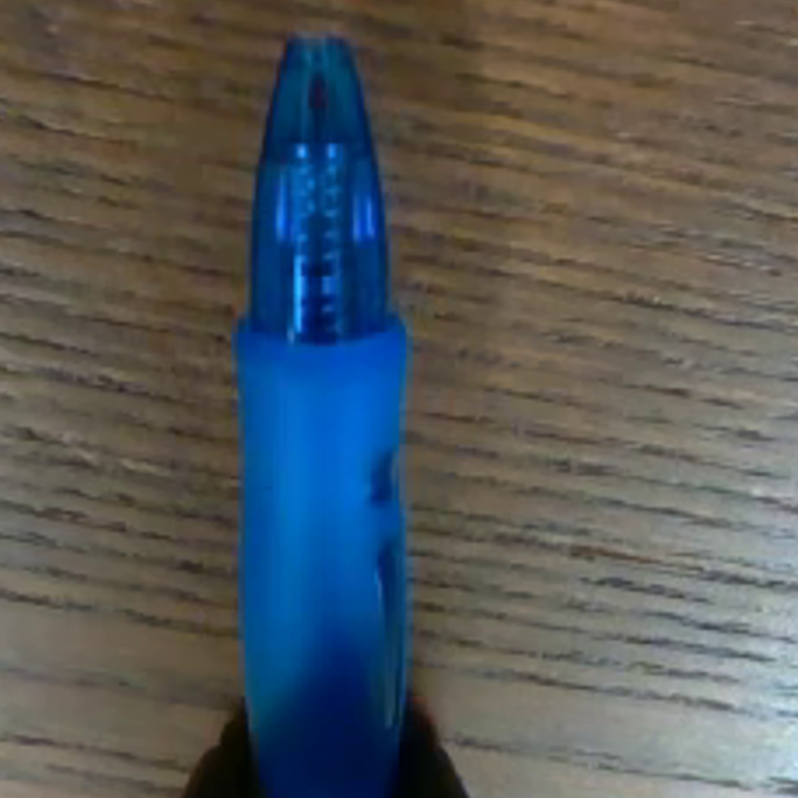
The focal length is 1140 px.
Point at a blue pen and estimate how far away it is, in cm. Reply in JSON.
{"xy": [323, 334], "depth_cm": 7.2}
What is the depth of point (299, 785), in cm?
8.5
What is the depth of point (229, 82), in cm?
7.3
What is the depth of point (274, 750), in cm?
8.5
